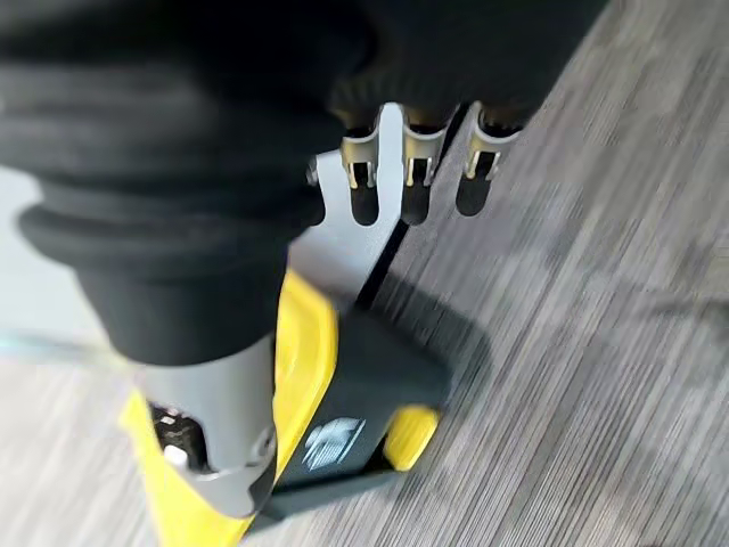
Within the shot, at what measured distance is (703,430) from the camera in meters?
0.447

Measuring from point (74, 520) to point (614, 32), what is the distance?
1928mm

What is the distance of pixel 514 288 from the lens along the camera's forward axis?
64.4 centimetres

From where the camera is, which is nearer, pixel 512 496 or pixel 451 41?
pixel 451 41

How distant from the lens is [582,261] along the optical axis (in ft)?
1.945

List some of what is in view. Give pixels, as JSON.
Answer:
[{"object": "can", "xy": [354, 389]}]

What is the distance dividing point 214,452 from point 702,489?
618 mm

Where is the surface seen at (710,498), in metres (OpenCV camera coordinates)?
(0.438, 0.253, 0.423)

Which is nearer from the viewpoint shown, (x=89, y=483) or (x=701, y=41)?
(x=701, y=41)

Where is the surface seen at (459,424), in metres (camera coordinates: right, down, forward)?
(0.193, 0.235, 0.627)

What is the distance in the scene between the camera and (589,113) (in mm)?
654

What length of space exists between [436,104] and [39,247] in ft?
0.211

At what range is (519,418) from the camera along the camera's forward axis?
577 millimetres

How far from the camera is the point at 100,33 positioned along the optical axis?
3.5 cm

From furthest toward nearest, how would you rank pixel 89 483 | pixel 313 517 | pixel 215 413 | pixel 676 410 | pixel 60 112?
pixel 89 483 > pixel 313 517 > pixel 676 410 > pixel 215 413 > pixel 60 112

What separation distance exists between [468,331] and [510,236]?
0.641 ft

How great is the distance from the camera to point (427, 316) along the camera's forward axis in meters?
0.729

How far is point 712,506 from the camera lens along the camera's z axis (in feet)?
1.378
